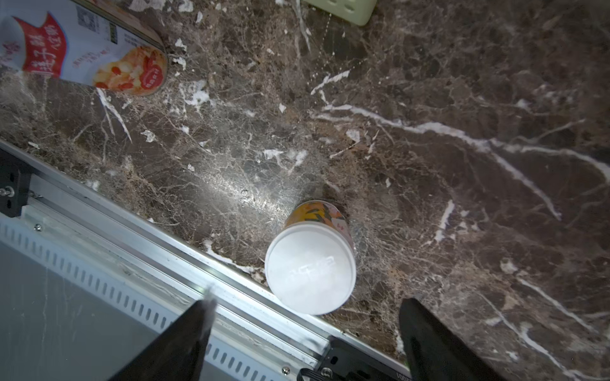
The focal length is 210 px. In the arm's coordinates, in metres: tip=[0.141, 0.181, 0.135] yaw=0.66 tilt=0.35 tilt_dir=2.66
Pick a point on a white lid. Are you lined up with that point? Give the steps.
White lid: pixel (310, 264)
Where the gripper would land: (316, 256)
Offset right in the picture ≈ -0.004 m
Offset up in the picture ≈ -0.006 m
Picture right, in the arm's axes = (cos(yaw), sin(yaw)) = (cos(0.66), sin(0.66)) = (0.790, 0.613)
Picture up, in the arm's axes = (-sin(yaw), cos(yaw)) = (-0.613, 0.790)
Move = offset right × picture right + offset up × picture up = -0.004 × (0.790, 0.613) + (-0.006) × (-0.613, 0.790) = (0.001, -0.007) m
New position = tip + move = (0.141, 0.181) + (0.001, -0.007) = (0.142, 0.174) m
Length of the move = √(0.001² + (-0.007)²) = 0.007 m
Lined up (within 0.02 m)? 0.007 < 0.02, so yes
